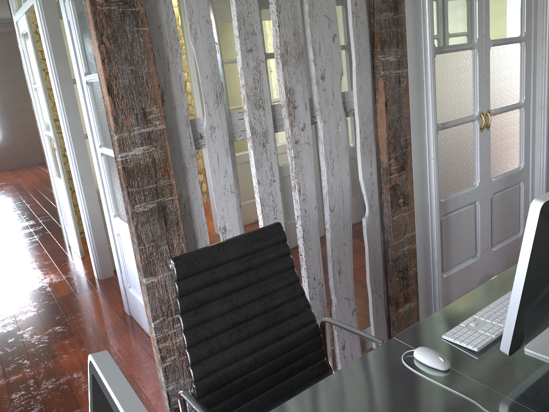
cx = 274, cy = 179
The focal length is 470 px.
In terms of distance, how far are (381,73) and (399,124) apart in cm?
27

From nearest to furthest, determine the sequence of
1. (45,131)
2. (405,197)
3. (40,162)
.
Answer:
(405,197) → (45,131) → (40,162)

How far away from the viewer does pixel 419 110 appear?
2424 mm

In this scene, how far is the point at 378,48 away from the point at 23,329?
2.93 m

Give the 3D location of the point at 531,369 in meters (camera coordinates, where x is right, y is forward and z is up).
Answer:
(0.66, 1.21, -0.49)

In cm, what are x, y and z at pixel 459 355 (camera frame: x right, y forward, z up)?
(51, 130, -48)

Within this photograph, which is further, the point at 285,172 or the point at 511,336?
the point at 285,172

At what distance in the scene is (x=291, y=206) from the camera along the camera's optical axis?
4042 millimetres

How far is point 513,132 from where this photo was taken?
121 inches

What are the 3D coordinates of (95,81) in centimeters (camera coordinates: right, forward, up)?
(-101, 268, 55)

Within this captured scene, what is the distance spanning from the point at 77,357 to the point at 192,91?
5.28m

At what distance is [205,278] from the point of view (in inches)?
58.8

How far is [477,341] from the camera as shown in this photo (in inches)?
52.3

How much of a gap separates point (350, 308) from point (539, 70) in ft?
6.60

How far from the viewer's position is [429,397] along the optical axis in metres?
1.16

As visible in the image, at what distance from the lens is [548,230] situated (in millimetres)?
1045

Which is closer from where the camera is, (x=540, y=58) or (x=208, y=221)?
(x=540, y=58)

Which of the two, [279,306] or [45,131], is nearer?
[279,306]

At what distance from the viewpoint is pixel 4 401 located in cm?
251

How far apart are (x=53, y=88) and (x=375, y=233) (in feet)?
8.65

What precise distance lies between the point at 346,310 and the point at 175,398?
0.94 m

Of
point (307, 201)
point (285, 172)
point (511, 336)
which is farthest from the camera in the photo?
point (285, 172)

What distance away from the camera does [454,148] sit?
2738 mm
